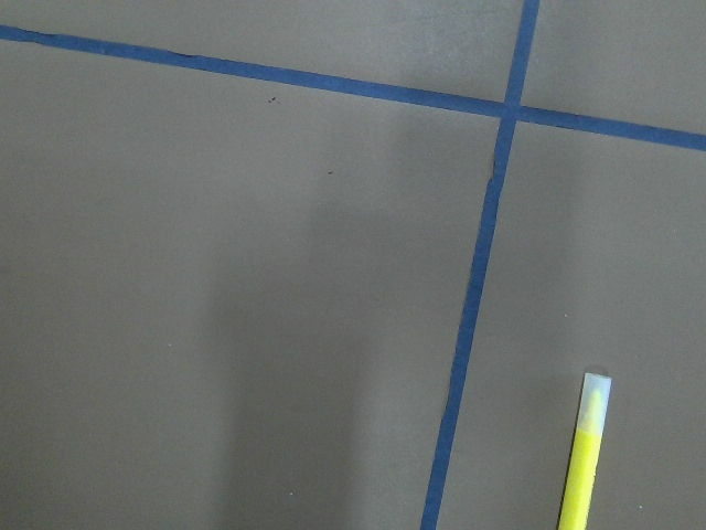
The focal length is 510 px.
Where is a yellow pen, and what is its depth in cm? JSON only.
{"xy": [597, 385], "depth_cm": 32.6}
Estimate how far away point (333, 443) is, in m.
0.343
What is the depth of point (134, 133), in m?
0.359
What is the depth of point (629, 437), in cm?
32.5
